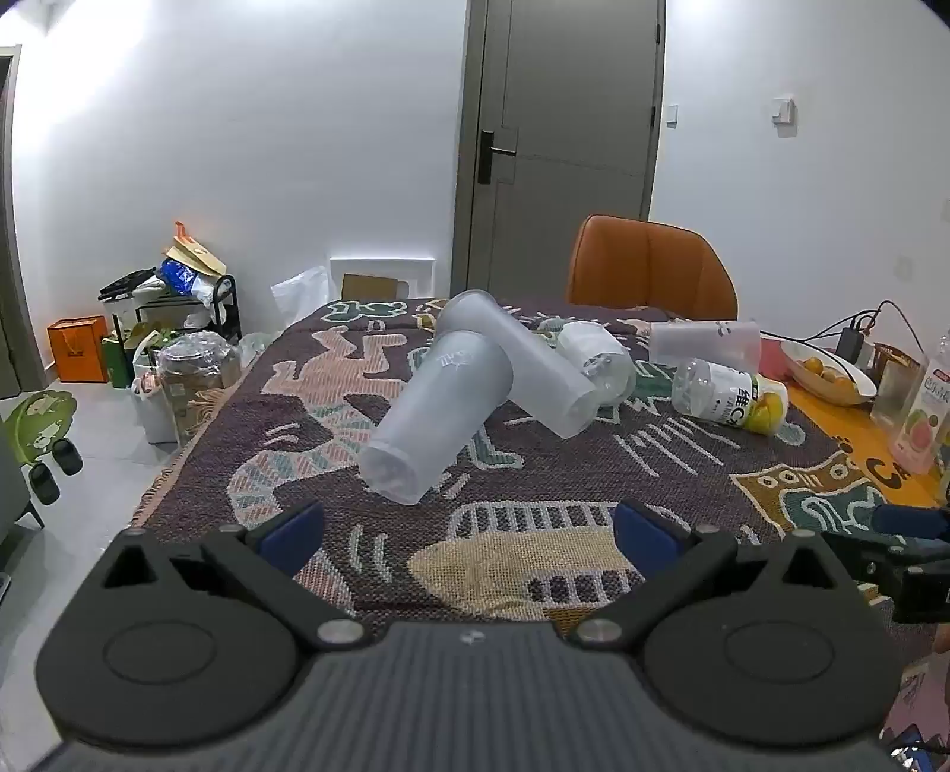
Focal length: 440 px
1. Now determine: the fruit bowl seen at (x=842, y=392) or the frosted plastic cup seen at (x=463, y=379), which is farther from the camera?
the fruit bowl
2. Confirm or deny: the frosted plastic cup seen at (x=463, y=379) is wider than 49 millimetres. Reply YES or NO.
YES
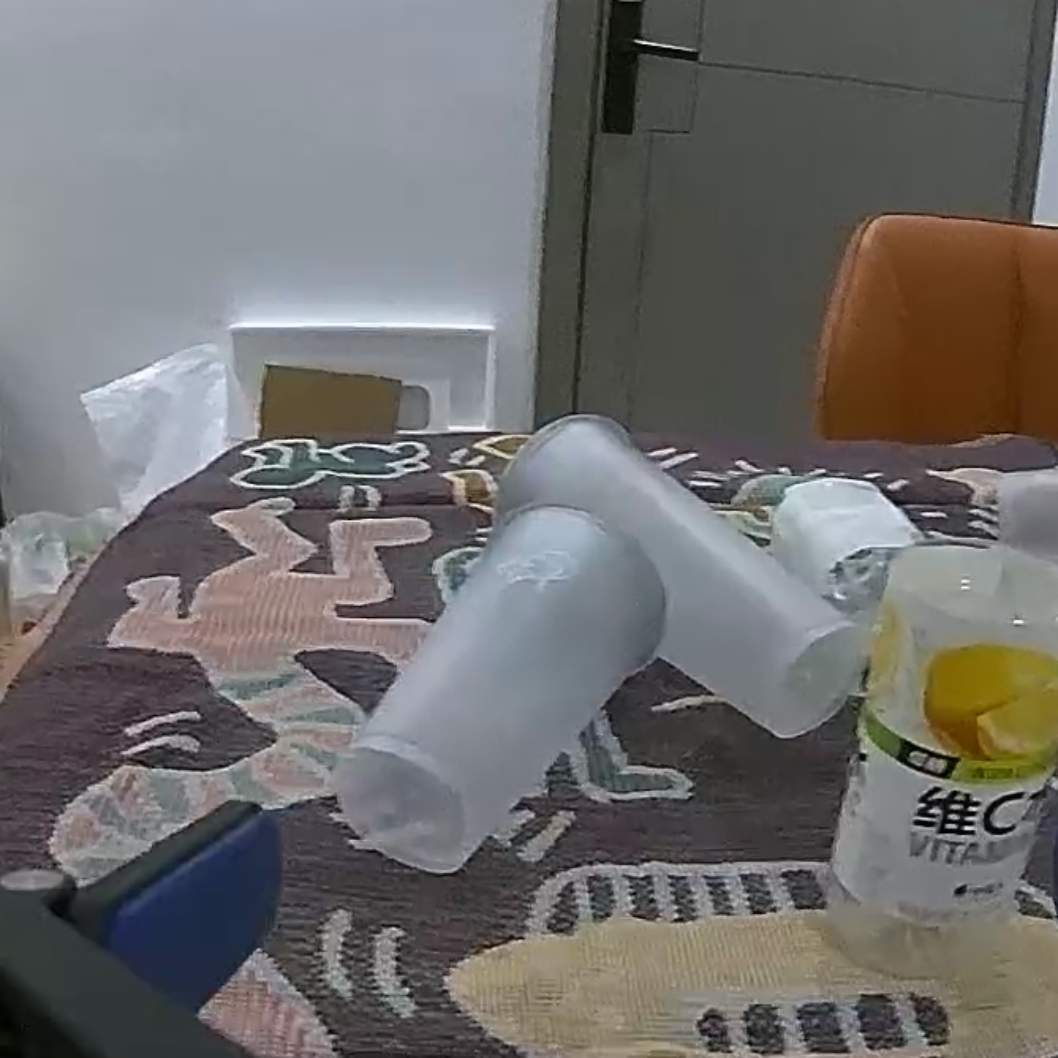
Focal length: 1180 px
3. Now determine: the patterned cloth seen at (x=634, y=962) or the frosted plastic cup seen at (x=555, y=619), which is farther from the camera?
the frosted plastic cup
